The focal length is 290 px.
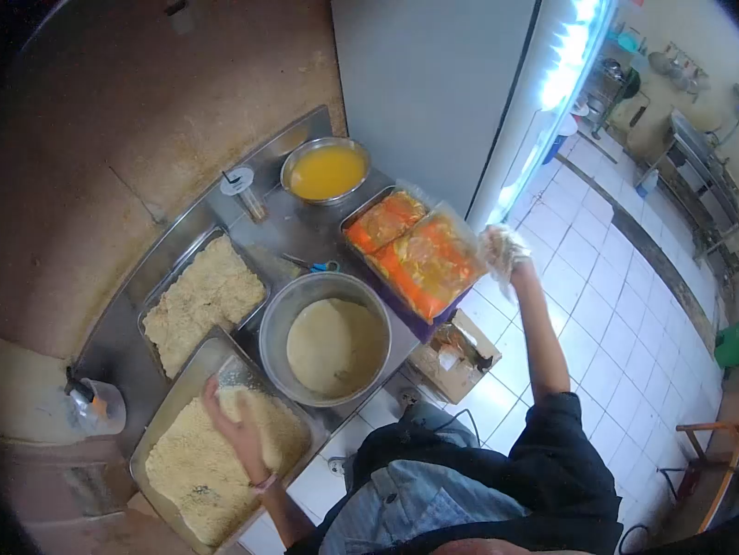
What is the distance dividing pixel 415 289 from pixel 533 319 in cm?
23.6

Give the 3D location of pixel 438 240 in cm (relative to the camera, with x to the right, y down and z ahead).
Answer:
(14.1, -7.7, 57.2)

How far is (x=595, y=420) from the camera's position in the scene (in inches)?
43.54

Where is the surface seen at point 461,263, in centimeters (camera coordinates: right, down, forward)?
(18.5, -2.9, 55.1)

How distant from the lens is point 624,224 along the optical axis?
5.176 ft

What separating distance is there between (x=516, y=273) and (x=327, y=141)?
551mm

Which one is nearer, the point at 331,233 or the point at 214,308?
the point at 214,308

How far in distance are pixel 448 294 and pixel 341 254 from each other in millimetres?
274

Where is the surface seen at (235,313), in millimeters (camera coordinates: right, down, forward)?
(-291, 76, 566)

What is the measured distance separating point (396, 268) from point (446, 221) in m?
0.15

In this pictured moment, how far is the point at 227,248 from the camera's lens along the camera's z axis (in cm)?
64.1

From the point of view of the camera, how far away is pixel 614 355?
1218mm

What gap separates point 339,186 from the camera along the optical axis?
0.82 m

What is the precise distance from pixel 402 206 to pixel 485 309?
951mm

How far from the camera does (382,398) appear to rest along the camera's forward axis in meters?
1.27

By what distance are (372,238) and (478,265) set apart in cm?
23.8

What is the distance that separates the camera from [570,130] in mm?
1451

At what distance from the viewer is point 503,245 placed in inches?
17.68

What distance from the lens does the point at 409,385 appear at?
1.26 m
